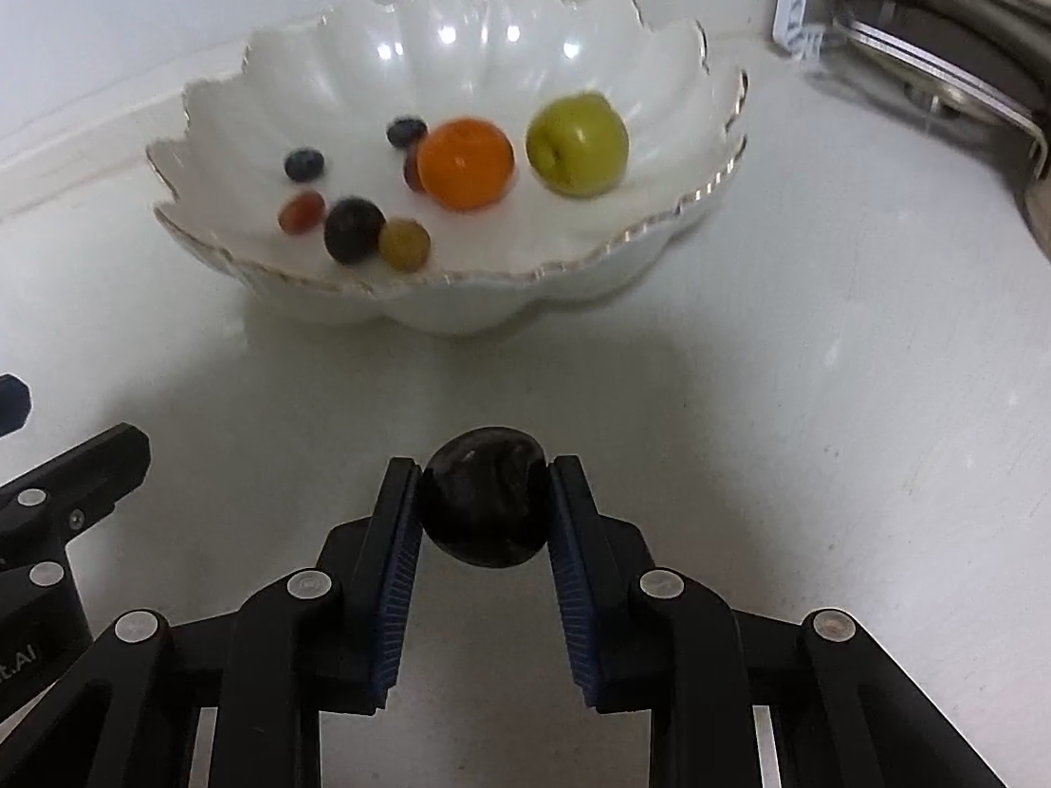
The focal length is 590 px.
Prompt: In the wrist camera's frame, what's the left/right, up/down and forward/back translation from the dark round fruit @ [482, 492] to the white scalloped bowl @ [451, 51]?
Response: 21 millimetres left, 204 millimetres up, 240 millimetres forward

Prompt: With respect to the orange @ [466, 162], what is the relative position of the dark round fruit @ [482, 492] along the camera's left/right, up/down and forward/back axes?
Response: 8 millimetres right, 104 millimetres down, 149 millimetres back

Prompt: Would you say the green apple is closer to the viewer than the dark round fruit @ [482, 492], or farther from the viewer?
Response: Farther

